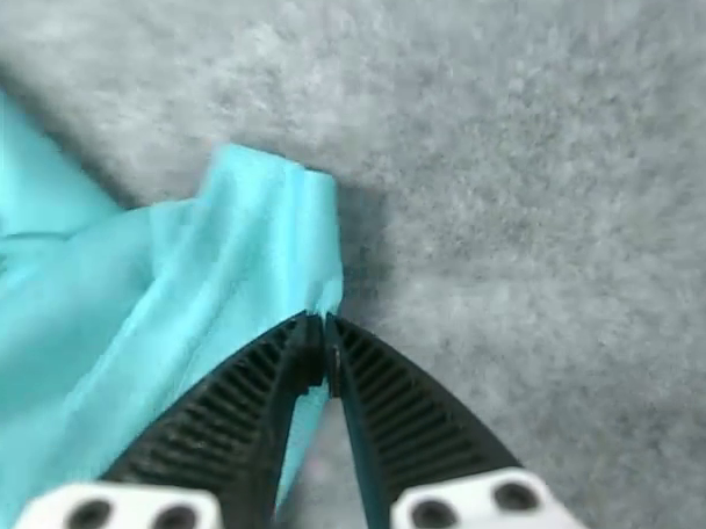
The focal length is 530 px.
Operator: Find which of the surface at (73, 50) and the surface at (540, 512) lies farther from the camera.
Robot: The surface at (73, 50)
Operator: Taking 10cm as the threshold, is the surface at (503, 432) beyond it from the camera? Return a boolean.
Robot: True
Operator: distance camera the surface at (582, 174)
Answer in cm.
Robot: ~13.2cm
Operator: Give an estimate of the distance between the surface at (605, 262) and the surface at (282, 338). Answer in cm.
Robot: ~8.5cm
